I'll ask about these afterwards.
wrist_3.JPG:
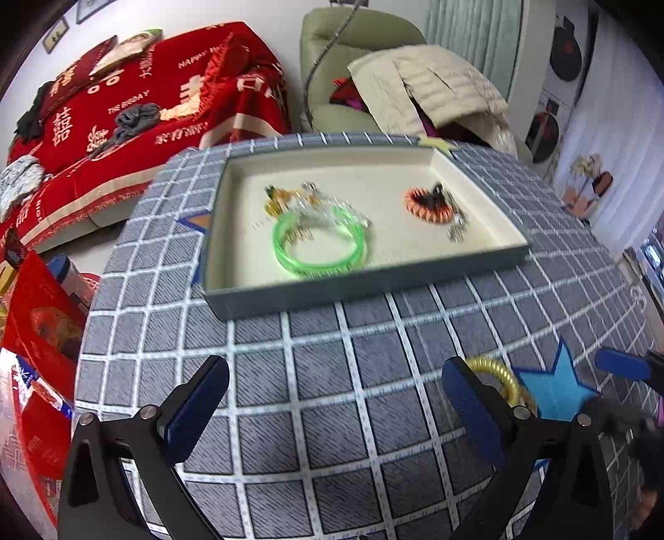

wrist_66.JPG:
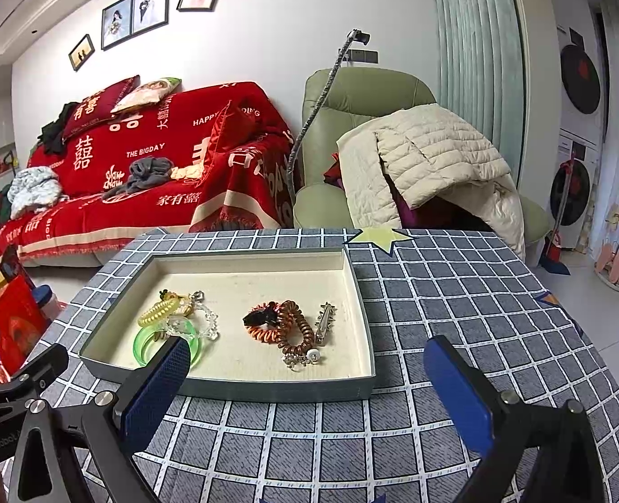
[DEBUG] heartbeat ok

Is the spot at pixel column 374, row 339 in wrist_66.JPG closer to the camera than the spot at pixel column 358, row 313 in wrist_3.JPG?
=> No.
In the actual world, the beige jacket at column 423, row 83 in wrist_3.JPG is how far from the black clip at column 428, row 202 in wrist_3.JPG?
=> 56.7 cm.
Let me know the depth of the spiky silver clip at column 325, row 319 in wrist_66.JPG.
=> 29.4 cm.
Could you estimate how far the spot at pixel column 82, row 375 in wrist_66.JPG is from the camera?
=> 21.0 cm.
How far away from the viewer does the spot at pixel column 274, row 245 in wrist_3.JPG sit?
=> 19.9 cm.
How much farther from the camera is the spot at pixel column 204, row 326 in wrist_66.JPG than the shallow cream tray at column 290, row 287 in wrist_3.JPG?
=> 13.6 cm.
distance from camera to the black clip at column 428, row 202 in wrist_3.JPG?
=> 24.6 cm.
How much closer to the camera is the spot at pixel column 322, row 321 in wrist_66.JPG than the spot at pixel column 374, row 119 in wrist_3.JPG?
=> 31.5 cm.
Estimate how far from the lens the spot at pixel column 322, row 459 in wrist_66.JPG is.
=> 16.4 cm.
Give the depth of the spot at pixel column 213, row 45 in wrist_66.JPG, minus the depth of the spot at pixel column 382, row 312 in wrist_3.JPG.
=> 124.9 cm.
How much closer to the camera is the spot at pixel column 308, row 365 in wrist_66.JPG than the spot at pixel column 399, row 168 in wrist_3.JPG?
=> 7.9 cm.
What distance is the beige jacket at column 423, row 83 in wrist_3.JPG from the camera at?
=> 52.0 cm.
